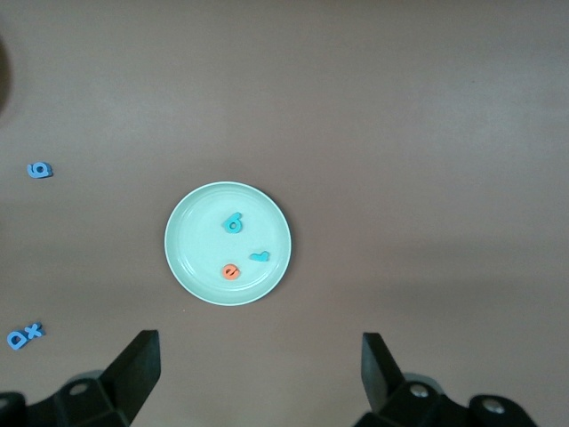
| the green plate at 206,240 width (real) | 19.9 centimetres. |
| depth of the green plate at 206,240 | 55.7 centimetres. |
